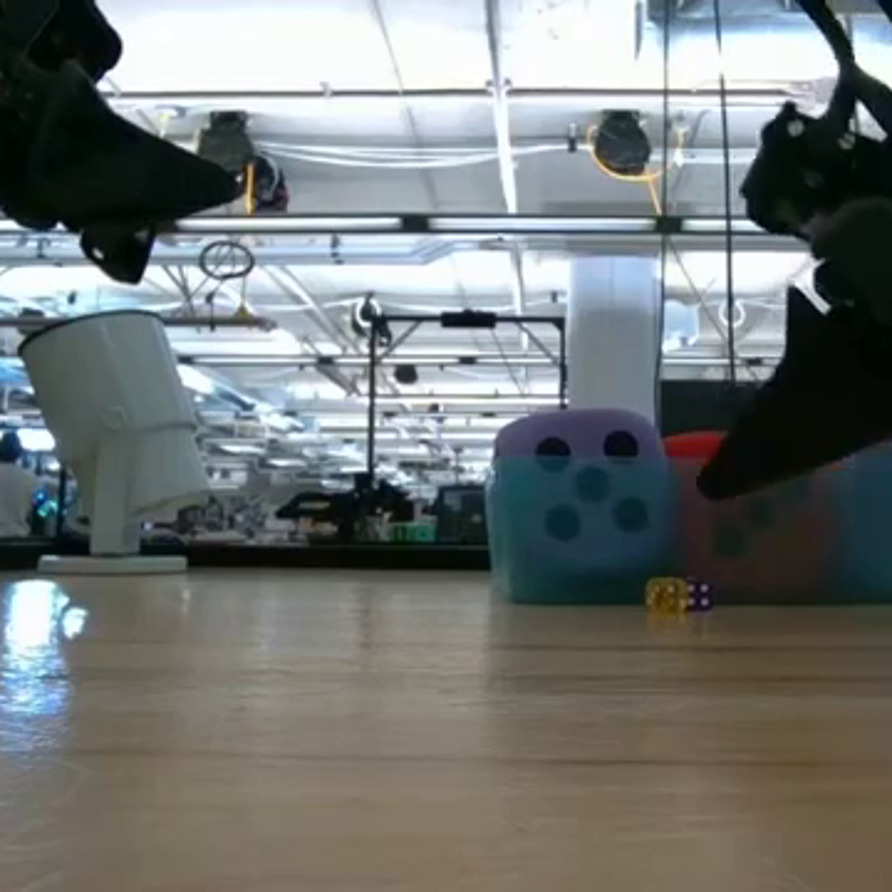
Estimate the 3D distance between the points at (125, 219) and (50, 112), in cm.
5.3
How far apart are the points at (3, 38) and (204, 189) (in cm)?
10.8
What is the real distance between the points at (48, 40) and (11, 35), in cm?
1.8
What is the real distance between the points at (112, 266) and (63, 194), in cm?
8.5
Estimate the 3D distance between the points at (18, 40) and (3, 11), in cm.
5.1
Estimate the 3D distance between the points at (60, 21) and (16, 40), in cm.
2.5
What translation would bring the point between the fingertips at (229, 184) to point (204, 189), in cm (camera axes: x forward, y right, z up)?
-0.9, -0.8, -0.5
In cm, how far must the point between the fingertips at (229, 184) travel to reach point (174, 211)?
3.1
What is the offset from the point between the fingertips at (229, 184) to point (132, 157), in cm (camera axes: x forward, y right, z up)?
-1.6, -3.7, 0.7
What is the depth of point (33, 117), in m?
0.337
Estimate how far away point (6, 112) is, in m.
0.333
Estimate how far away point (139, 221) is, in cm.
38.3
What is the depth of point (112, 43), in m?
0.404
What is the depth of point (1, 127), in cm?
33.6
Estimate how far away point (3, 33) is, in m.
0.357
